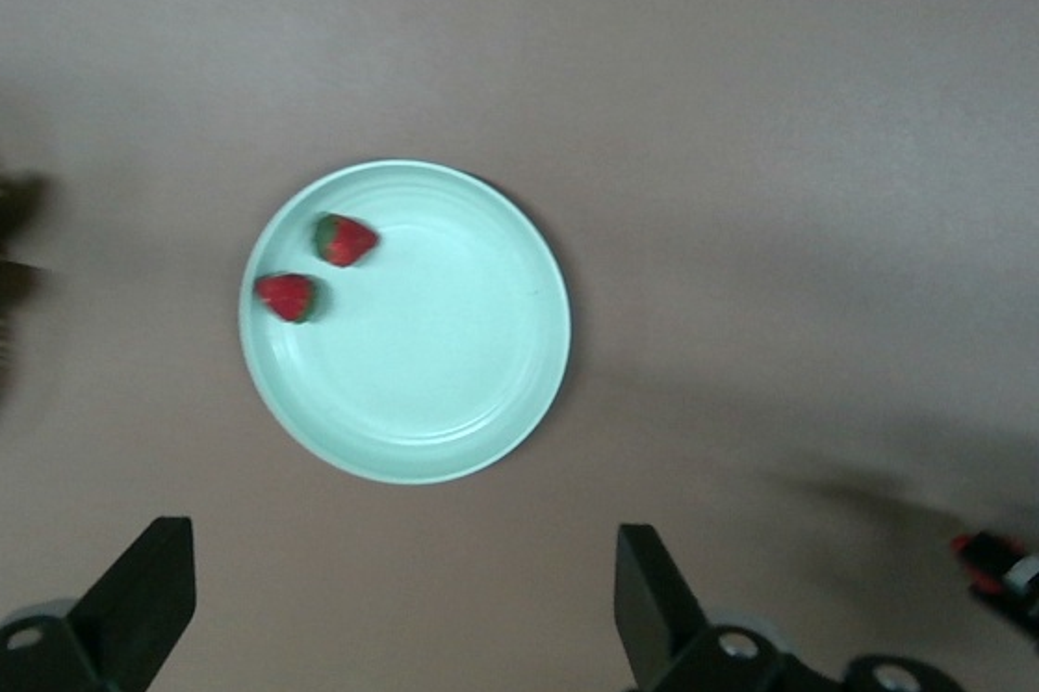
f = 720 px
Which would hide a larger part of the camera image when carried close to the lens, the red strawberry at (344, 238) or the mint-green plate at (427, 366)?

the mint-green plate

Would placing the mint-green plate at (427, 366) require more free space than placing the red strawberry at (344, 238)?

yes

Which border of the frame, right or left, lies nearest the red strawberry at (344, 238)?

left

